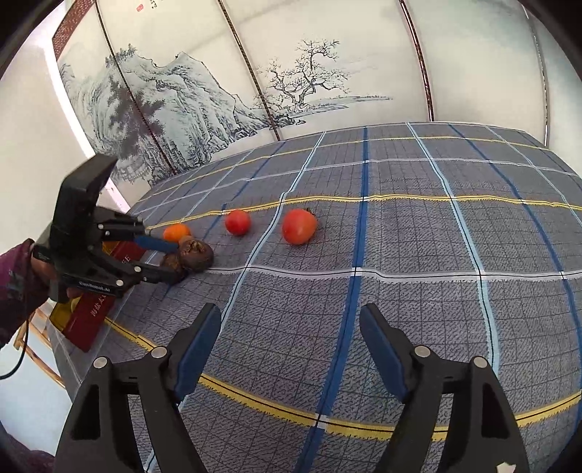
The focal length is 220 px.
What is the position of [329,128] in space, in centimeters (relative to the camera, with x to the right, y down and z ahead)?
(11.9, -35.8, 60.7)

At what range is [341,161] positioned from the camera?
33.9 centimetres

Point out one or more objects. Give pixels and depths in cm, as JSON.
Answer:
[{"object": "plaid grey-blue tablecloth", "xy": [400, 255], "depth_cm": 16.9}]

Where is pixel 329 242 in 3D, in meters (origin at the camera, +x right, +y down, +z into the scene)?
(0.037, -0.005, 0.207)

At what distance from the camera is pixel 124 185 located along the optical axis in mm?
945

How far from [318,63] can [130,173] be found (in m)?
0.987

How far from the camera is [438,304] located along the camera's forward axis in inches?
4.97

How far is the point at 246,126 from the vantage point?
67.0 centimetres

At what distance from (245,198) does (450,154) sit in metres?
0.337

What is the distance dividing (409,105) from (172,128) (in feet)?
2.714

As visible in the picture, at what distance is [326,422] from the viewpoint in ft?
0.317

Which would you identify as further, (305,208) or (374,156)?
(374,156)

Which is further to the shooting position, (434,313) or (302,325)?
(302,325)

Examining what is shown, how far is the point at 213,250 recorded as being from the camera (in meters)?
0.262

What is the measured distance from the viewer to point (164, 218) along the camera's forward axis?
0.427 m

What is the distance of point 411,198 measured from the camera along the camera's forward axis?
0.706ft

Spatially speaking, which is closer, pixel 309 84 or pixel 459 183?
pixel 459 183

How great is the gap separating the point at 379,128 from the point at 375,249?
1.230 ft
